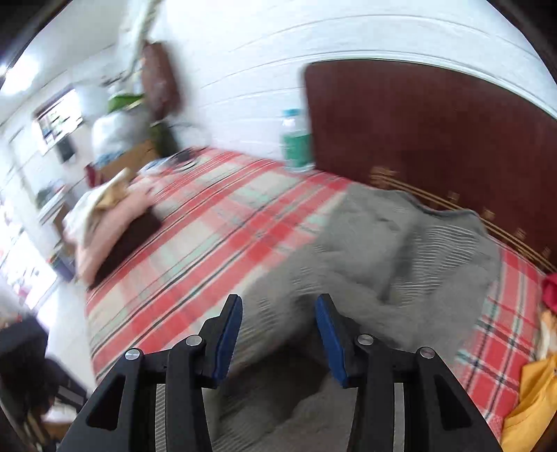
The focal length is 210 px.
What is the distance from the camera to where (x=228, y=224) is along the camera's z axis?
376 millimetres

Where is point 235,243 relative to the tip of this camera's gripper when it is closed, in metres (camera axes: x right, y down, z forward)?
(-0.071, -0.042, 0.205)

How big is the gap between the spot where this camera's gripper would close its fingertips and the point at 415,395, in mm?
92

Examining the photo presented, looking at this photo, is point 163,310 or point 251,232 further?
point 251,232

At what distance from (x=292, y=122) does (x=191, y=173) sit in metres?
0.36

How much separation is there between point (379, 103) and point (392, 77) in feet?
0.20

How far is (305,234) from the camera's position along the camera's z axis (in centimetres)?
32.6

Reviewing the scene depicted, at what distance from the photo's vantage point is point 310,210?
368 mm

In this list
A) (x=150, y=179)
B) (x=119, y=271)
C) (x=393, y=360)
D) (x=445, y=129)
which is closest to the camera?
(x=393, y=360)

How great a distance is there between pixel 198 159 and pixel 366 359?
2.729ft

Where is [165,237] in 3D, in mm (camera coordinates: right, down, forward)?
(-229, -18, 388)

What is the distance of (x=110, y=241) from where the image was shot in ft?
1.15

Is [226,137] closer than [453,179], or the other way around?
[453,179]

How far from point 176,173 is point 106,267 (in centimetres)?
43.4

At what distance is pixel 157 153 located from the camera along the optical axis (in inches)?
42.35

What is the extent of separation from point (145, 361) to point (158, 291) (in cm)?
26.1

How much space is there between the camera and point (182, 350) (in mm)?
66

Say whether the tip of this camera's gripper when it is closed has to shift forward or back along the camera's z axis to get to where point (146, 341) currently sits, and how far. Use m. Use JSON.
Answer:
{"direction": "forward", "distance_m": 0.094}

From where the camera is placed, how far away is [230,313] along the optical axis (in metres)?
0.10

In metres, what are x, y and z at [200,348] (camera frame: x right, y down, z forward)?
(-0.030, 0.038, 0.070)

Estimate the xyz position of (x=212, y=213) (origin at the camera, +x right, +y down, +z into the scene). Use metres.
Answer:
(-0.136, -0.067, 0.414)

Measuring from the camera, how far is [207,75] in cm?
57.4

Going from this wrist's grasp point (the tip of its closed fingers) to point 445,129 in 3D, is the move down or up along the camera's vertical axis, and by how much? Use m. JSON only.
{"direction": "up", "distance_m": 0.229}

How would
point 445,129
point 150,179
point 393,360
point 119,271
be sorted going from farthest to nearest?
point 150,179, point 119,271, point 445,129, point 393,360

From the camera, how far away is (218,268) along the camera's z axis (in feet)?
0.99

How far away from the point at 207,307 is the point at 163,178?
617mm

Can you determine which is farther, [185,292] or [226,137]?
[226,137]
